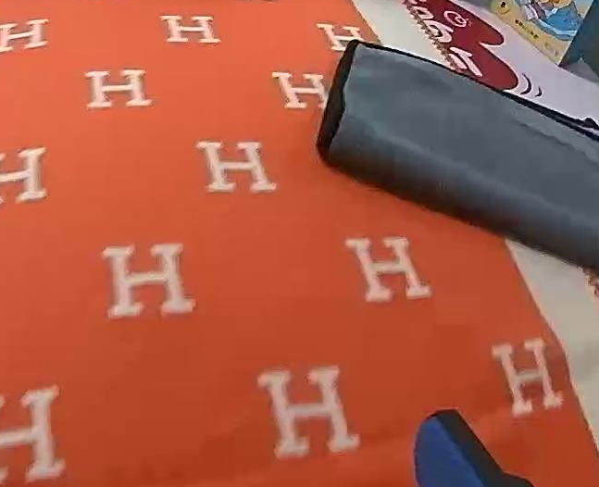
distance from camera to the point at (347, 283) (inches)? 13.8 inches
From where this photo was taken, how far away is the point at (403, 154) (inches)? 15.7 inches
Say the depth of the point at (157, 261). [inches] 12.8 inches
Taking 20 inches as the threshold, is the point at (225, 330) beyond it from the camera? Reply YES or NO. NO
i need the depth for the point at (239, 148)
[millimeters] 400 millimeters
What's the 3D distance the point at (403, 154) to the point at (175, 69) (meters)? 0.194 meters
